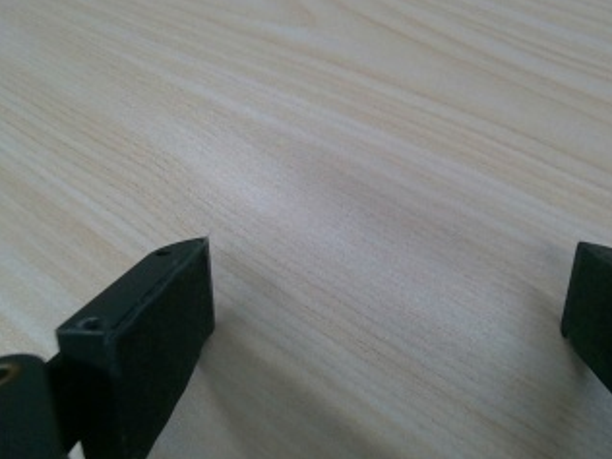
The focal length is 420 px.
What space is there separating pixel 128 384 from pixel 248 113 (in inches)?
3.77

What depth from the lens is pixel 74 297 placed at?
11.2 cm

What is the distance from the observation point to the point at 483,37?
0.478 ft

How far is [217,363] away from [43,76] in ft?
0.391

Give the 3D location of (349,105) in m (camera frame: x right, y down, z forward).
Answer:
(0.014, -0.040, 0.135)

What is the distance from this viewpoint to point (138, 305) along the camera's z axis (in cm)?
6.5

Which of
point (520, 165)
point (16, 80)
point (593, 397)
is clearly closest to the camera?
point (593, 397)

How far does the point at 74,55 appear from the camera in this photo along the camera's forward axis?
0.511 ft

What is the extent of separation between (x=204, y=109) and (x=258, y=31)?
0.040 m

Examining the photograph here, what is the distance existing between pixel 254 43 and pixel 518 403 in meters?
0.139

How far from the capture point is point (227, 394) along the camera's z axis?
9.7 cm

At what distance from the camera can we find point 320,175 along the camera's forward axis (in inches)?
4.85

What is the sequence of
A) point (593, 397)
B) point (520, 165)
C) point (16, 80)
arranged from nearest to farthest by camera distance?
point (593, 397)
point (520, 165)
point (16, 80)

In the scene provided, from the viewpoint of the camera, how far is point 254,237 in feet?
0.379

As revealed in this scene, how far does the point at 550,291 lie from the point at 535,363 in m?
0.019

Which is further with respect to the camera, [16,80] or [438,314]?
[16,80]

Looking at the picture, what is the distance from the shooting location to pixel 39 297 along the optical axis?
11.3 centimetres

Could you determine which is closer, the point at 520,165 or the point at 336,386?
the point at 336,386

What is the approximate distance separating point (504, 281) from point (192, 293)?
0.075 m

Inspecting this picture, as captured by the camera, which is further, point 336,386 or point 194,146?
point 194,146

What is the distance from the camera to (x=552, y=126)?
0.125 metres

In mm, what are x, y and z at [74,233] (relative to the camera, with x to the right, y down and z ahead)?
(-63, 1, 121)

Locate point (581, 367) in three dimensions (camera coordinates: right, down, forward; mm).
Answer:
(65, 32, 92)
